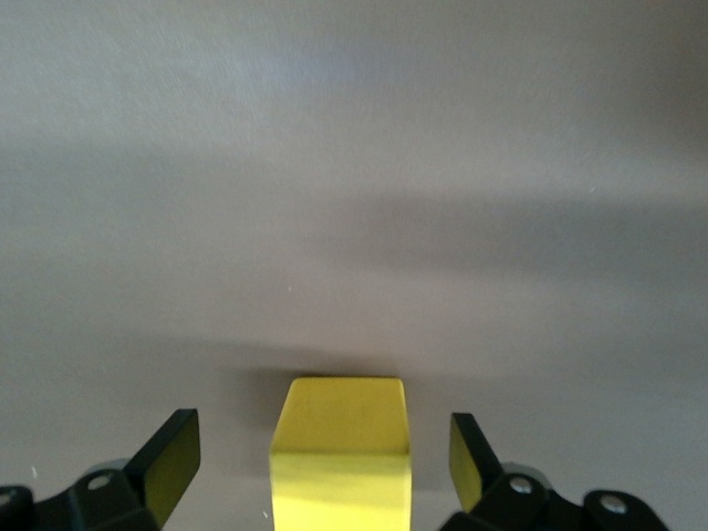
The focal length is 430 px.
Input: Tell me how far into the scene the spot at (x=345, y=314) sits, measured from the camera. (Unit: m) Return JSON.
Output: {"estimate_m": 0.186}
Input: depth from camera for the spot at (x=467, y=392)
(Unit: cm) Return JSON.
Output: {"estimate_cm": 19.4}
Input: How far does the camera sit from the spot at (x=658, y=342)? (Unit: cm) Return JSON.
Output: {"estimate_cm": 18.5}
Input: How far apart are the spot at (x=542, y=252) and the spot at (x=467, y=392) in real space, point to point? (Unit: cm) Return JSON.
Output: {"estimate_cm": 7.0}
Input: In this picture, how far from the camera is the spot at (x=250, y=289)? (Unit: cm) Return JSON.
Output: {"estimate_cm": 18.4}
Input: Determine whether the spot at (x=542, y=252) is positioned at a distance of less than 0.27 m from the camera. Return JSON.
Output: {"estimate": true}
